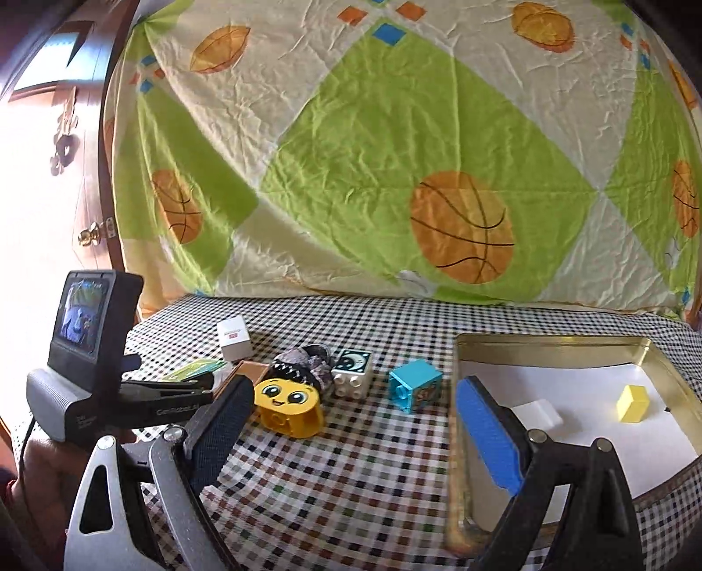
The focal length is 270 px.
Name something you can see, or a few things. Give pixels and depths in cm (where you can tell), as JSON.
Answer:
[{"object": "gold tin tray", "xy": [549, 343], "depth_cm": 23.1}, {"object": "yellow cube", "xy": [632, 402]}, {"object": "yellow smiley block", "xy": [290, 406], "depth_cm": 20.4}, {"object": "white charger", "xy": [540, 415], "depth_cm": 16.8}, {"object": "blue block", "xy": [415, 384], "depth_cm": 22.1}]

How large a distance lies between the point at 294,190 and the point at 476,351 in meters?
0.33

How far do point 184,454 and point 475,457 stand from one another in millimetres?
196

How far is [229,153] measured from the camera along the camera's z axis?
37.1 cm

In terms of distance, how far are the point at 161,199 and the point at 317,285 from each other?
1.235ft

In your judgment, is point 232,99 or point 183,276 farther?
point 183,276

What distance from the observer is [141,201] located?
17.63 inches

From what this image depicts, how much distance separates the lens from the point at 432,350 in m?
0.32

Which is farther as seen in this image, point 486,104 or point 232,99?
point 232,99

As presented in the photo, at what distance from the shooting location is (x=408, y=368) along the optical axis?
0.800 feet

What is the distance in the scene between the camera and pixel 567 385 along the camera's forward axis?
21.3 centimetres

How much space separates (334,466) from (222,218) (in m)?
0.43

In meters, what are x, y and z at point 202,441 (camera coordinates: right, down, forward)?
(-0.047, 0.043, 0.066)

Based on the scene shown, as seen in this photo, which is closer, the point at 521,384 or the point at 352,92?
the point at 521,384

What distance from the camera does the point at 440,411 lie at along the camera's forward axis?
0.23m

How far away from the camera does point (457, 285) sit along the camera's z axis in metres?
0.39

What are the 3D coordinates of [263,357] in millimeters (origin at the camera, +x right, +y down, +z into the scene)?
(-115, 70, 323)

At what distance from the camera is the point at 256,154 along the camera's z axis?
36.1 centimetres
